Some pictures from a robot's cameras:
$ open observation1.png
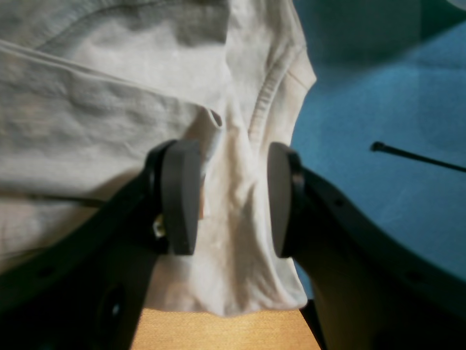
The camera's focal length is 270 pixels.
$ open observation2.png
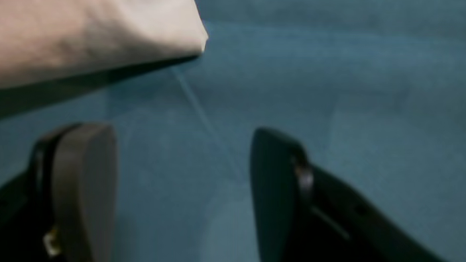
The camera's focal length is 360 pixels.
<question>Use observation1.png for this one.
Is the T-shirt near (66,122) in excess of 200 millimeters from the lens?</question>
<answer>No.</answer>
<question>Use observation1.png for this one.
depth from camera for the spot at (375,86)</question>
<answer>175 millimeters.</answer>
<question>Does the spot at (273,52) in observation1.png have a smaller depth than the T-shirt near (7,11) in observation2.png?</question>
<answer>Yes.</answer>
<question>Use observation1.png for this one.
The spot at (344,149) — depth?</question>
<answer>183 millimeters.</answer>
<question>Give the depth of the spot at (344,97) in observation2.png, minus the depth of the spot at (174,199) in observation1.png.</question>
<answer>114 millimeters.</answer>
